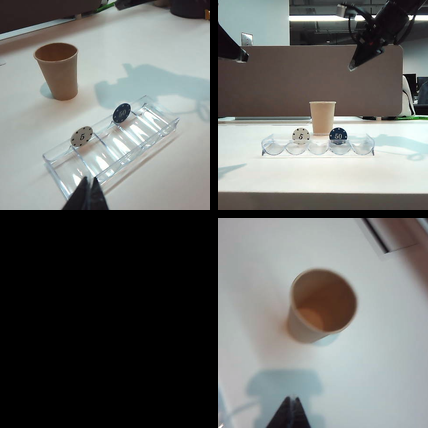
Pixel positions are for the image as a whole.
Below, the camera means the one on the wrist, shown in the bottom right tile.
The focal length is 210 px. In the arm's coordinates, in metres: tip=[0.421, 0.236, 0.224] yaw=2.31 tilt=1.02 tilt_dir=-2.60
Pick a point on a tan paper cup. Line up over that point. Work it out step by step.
Tan paper cup: pixel (321, 305)
Going straight down, the gripper lands at: (257, 407)
Error right in the picture ~ 0.068 m
Error up in the picture ~ 0.131 m
Picture right, in the arm's axes = (cos(yaw), sin(yaw)) = (cos(2.31), sin(2.31)) = (-0.674, 0.739)
Picture up, in the arm's axes = (-sin(yaw), cos(yaw)) = (-0.739, -0.674)
Move = error right * picture right + error up * picture up = 0.068 * (-0.674, 0.739) + 0.131 * (-0.739, -0.674) = (-0.143, -0.038) m
Goal = tip + move = (0.421, 0.236) + (-0.143, -0.038) = (0.278, 0.198) m
Length of the move = sqrt((-0.143)**2 + (-0.038)**2) = 0.148 m
Lined up before moving (within 0.02 m)? 0.148 >= 0.02, so no
